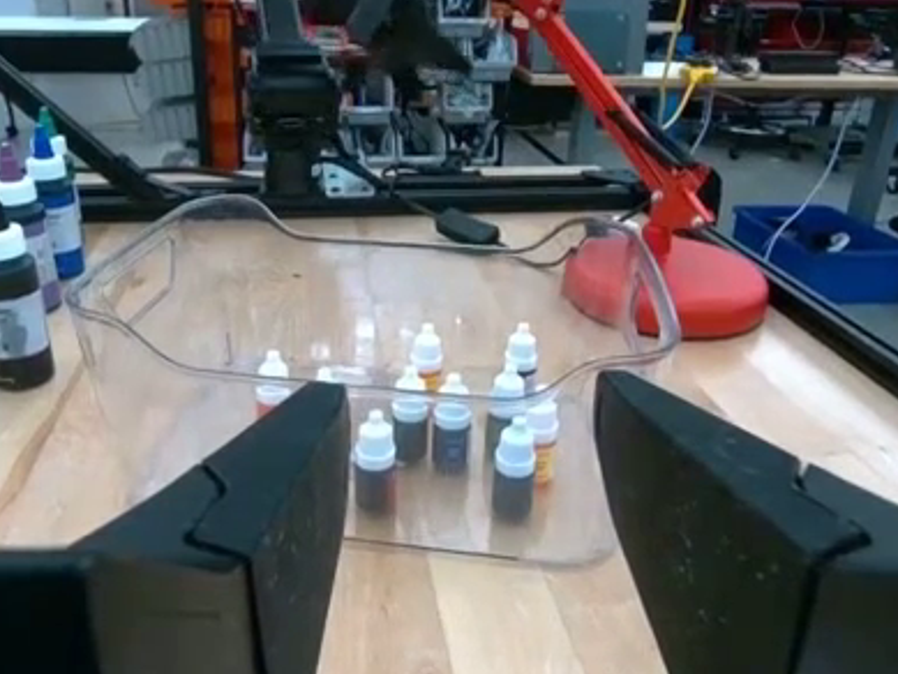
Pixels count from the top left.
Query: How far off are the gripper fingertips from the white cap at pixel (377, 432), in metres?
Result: 0.193 m
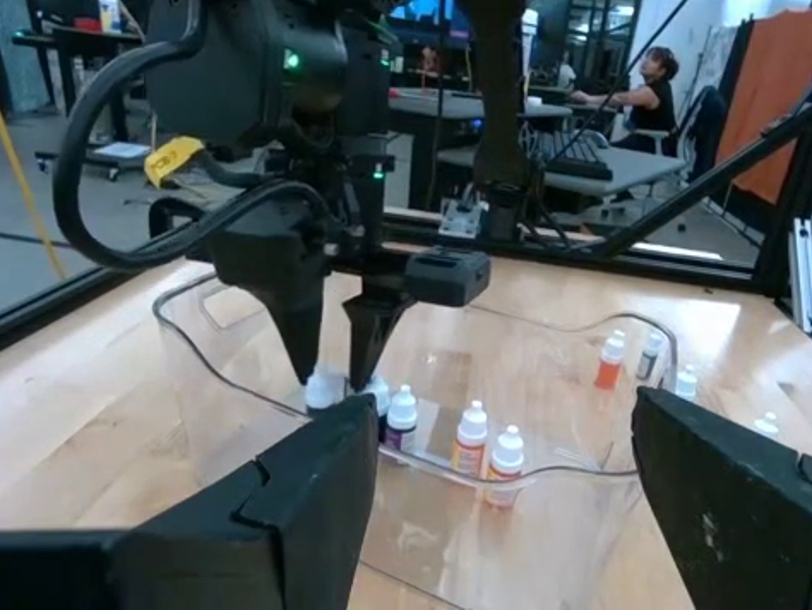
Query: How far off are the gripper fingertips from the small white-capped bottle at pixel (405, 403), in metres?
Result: 0.240 m
